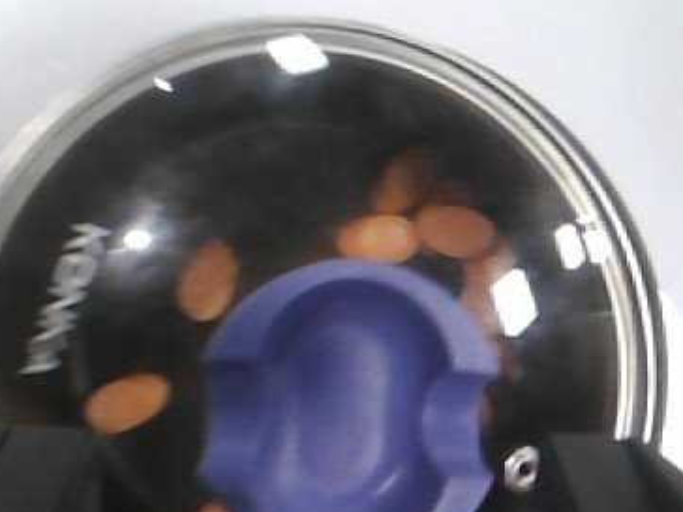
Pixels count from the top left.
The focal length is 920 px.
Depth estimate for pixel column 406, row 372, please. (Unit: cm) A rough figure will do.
About 17 centimetres from the camera.
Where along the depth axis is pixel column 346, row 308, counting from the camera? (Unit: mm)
Roughly 173 millimetres.
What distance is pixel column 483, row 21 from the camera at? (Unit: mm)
316 millimetres.
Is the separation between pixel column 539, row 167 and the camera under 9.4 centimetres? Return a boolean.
false
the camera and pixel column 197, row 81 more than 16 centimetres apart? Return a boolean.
true
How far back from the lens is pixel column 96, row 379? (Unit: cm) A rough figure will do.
The camera is 29 centimetres from pixel column 96, row 379.
